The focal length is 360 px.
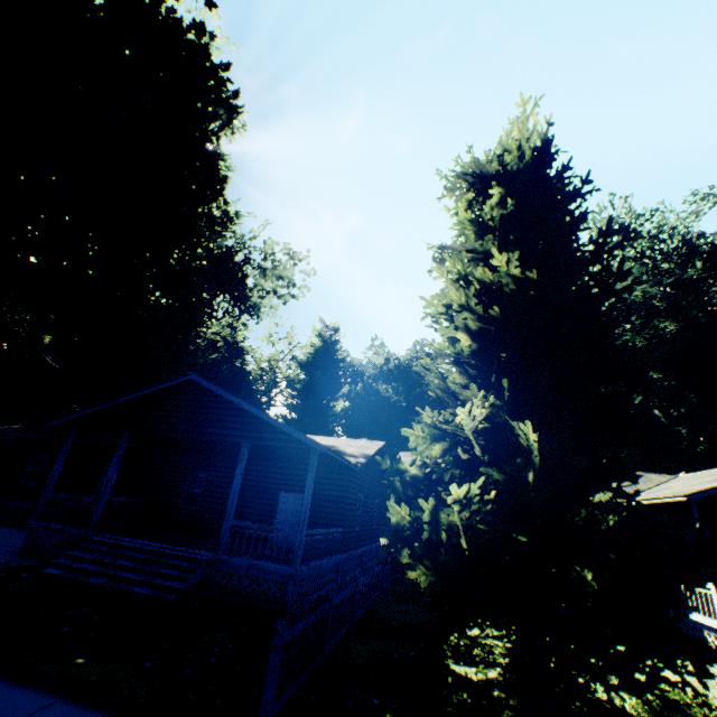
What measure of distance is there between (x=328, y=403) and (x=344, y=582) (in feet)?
110

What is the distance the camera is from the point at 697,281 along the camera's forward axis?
85.0ft

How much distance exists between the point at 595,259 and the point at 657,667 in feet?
22.3

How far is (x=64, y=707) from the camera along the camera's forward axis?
4543mm

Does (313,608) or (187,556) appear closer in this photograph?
(313,608)

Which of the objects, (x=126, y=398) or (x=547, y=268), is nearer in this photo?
(x=547, y=268)

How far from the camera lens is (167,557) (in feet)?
36.9

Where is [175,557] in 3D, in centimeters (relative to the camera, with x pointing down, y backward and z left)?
(624, -1125, 575)

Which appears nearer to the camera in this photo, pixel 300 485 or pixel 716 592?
pixel 716 592

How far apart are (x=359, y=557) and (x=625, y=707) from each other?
13.2 metres

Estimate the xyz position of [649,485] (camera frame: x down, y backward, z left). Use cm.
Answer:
(629, -1773, -1438)

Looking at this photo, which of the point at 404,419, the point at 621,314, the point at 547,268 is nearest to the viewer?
the point at 547,268

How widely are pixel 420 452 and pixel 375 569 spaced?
7577 mm

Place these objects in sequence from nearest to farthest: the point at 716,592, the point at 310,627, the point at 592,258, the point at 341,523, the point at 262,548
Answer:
1. the point at 310,627
2. the point at 592,258
3. the point at 716,592
4. the point at 262,548
5. the point at 341,523

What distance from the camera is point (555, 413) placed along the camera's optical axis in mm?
7105

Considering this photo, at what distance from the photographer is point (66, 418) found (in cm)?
1357

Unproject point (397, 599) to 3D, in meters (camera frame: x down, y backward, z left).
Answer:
(8.84, -13.13, -1.42)

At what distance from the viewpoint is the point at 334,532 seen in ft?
49.7

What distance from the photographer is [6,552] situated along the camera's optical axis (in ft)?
41.1

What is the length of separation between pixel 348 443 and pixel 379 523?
721cm

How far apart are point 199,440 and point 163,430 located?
134cm

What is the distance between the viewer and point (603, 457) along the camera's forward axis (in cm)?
654

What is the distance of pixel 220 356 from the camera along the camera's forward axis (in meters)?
39.0
